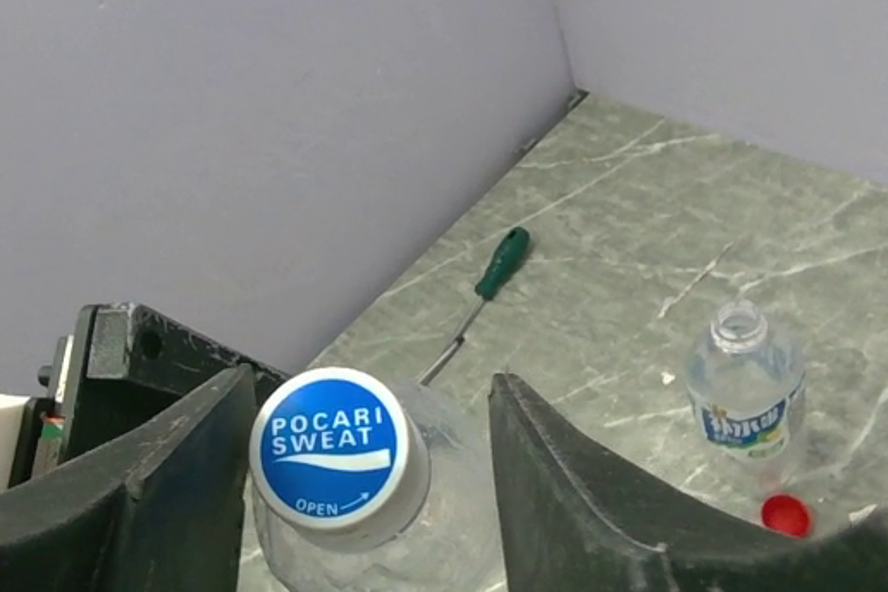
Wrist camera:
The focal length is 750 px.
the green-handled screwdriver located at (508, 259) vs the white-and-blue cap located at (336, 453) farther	The green-handled screwdriver
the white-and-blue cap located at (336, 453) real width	1.3 inches
